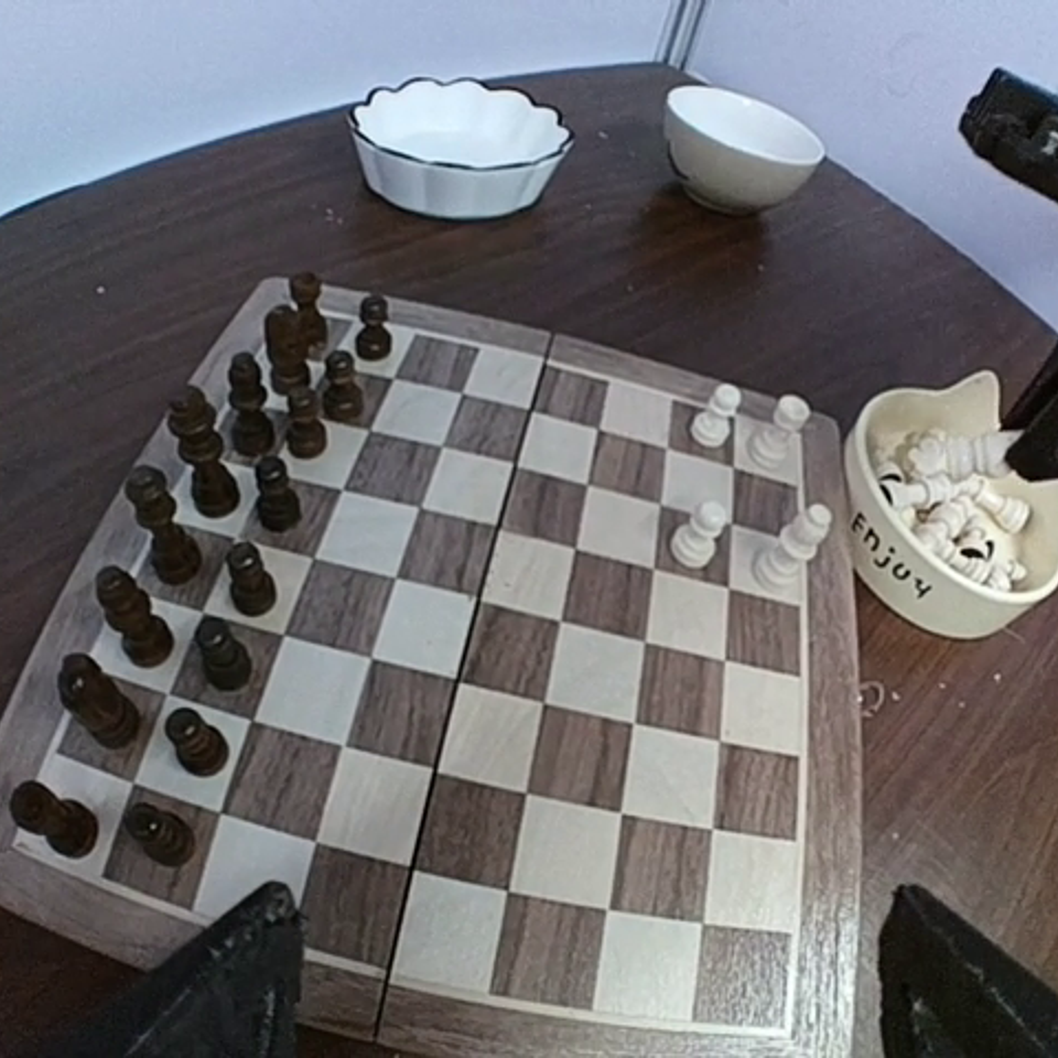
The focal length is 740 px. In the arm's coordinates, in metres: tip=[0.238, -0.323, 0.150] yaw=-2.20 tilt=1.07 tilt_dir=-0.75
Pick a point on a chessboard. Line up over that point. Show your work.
Chessboard: pixel (538, 759)
Spot straight below the gripper: (509, 980)
Gap right in the picture ~ 0.006 m
Gap up in the picture ~ 0.067 m
Picture right, in the arm's axes = (cos(yaw), sin(yaw)) = (cos(-2.20), sin(-2.20)) = (-0.589, -0.808)
Picture up, in the arm's axes = (-sin(yaw), cos(yaw)) = (0.808, -0.589)
Move = gap right * picture right + gap up * picture up = 0.006 * (-0.589, -0.808) + 0.067 * (0.808, -0.589) = (0.051, -0.044) m
Goal = tip + move = (0.238, -0.323) + (0.051, -0.044) = (0.289, -0.367) m
Distance to move = sqrt(0.051**2 + (-0.044)**2) = 0.067 m
Lined up to begin with (within 0.02 m)? 0.067 >= 0.02, so no
